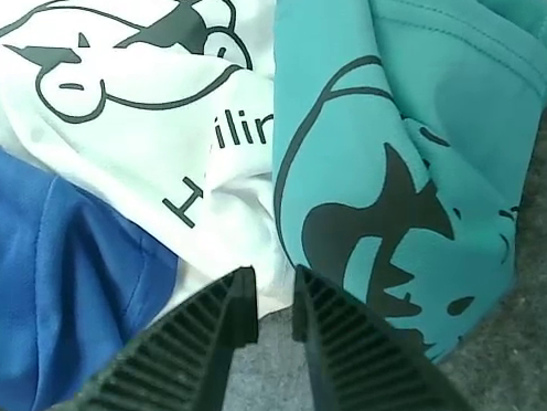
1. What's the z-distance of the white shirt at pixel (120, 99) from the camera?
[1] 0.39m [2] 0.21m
[2]
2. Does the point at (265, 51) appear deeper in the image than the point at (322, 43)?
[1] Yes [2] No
[1]
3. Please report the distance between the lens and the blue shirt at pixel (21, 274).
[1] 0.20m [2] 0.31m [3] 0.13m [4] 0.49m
[1]
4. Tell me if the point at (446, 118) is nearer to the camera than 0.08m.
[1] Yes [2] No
[2]
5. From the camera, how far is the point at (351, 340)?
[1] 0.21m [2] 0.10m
[2]
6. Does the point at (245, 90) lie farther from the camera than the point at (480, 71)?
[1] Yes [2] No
[1]
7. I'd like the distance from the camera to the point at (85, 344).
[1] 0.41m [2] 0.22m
[2]
